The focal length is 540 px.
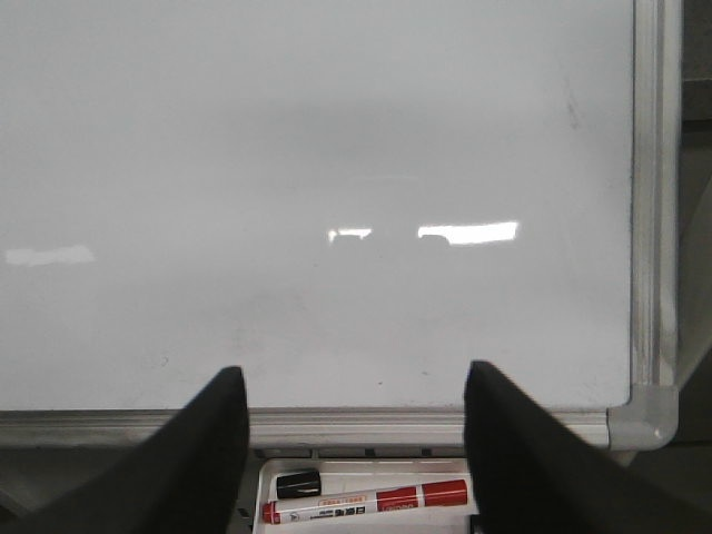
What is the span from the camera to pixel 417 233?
25.7 cm

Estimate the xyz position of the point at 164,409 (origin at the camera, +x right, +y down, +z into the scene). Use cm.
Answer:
(-9.8, 7.7, 27.5)

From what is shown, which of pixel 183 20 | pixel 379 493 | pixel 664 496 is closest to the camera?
pixel 664 496

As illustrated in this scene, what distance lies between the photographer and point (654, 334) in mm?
251

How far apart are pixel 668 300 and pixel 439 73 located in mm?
146

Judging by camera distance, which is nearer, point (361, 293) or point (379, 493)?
point (361, 293)

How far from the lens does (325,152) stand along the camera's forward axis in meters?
0.256

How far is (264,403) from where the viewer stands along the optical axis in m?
0.272

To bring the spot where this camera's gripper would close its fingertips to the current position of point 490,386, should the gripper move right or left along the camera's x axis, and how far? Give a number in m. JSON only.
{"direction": "right", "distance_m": 0.023}

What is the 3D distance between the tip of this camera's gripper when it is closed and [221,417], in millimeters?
35

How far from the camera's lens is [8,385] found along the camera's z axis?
28.1cm

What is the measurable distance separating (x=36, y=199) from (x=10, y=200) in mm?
13

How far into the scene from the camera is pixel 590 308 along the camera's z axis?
25.5 cm

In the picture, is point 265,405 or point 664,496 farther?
point 265,405

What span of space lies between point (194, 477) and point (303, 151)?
0.195 meters

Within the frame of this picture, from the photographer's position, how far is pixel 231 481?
0.326 feet

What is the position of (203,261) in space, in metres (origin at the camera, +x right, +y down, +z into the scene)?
(-0.077, 0.003, 0.267)

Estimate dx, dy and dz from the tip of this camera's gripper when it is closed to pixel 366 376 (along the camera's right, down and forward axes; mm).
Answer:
(2, 27, 149)

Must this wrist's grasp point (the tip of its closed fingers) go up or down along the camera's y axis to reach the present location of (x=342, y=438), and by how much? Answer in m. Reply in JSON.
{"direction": "down", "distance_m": 0.058}

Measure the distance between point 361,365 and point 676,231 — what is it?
0.513 feet

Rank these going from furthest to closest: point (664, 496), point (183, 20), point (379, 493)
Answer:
point (379, 493) → point (183, 20) → point (664, 496)

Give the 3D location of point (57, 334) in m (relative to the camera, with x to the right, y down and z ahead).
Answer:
(-0.152, 0.040, 0.276)

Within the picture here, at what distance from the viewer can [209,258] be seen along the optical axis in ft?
0.873

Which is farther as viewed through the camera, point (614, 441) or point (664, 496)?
point (614, 441)

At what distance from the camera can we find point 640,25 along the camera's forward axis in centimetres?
23.9

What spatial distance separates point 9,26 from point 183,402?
19.9 centimetres

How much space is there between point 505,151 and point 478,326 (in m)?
0.083
